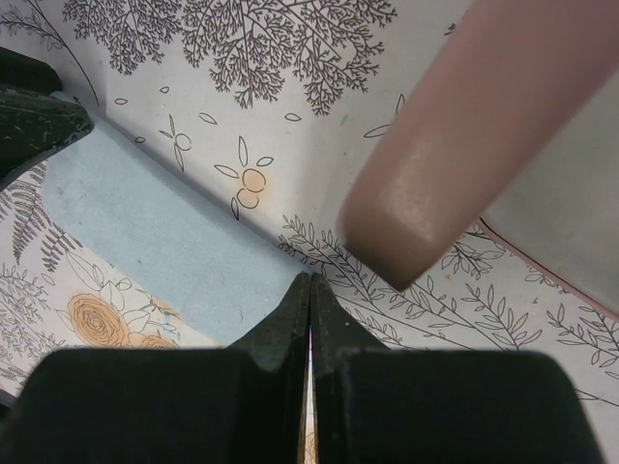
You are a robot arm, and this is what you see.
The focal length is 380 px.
Report the depth value at pixel (267, 223). No need to be exact. Say it as you would aloud. Answer: Fifteen centimetres
From where the camera sits, does pixel (100, 306) lie nearer than pixel (510, 332)? Return a boolean. Answer: False
is pixel (566, 207) further away than 6.4 centimetres from cam
Return a boolean. Answer: True
